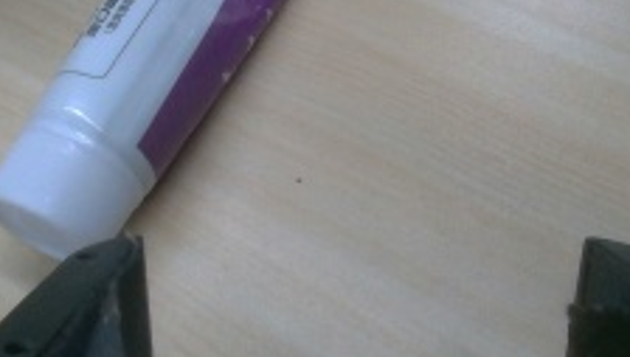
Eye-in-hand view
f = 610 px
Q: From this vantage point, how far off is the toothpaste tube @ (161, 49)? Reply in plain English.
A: Roughly 13.8 cm from the viewpoint.
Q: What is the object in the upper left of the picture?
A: A capped squeeze tube
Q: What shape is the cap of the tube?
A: The cap is roughly cylindrical.
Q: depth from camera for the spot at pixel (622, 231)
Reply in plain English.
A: It's roughly 14.4 cm from the lens.
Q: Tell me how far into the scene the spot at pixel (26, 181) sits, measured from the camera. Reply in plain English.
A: Close to 11.8 cm.
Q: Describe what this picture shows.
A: A white and purple tube with a white cap lies on a light wood-grain surface, with dark gripper fingers visible at the bottom corners.
